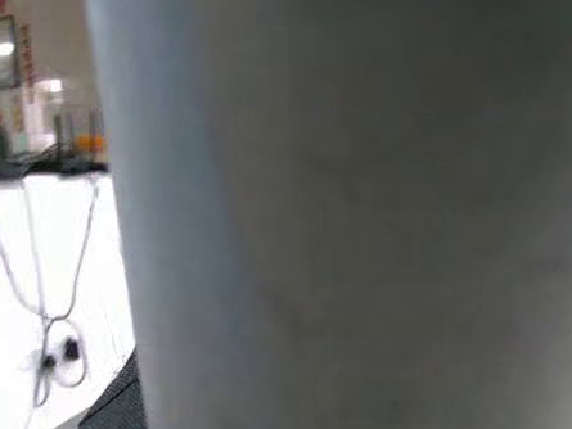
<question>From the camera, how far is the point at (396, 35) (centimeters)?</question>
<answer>4.8</answer>
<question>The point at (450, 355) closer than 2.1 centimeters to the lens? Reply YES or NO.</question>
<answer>NO</answer>
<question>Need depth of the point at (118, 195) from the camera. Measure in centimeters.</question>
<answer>5.9</answer>
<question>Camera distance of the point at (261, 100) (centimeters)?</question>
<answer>4.9</answer>
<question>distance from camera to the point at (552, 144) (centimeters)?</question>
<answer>5.0</answer>
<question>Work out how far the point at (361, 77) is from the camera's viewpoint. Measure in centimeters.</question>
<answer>4.8</answer>
